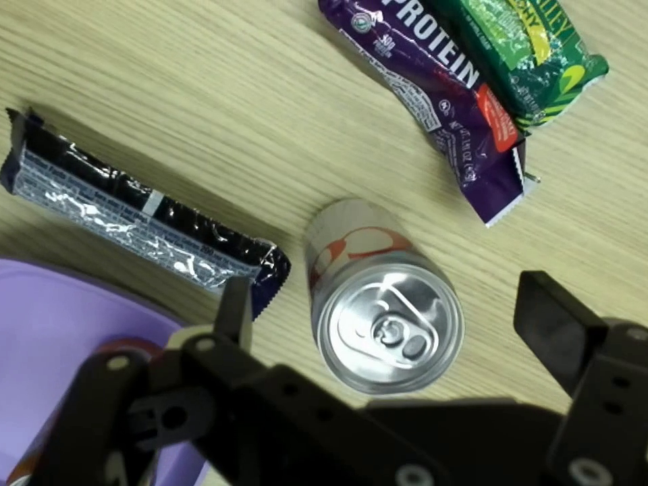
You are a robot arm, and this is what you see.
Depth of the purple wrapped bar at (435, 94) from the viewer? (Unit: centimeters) 24.2 cm
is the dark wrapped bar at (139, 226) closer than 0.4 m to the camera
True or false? True
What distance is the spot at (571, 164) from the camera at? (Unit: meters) 0.279 m
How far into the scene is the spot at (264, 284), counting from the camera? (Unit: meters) 0.265 m
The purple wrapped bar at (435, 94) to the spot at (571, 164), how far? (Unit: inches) 3.7 in
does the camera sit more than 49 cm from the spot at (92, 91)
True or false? False
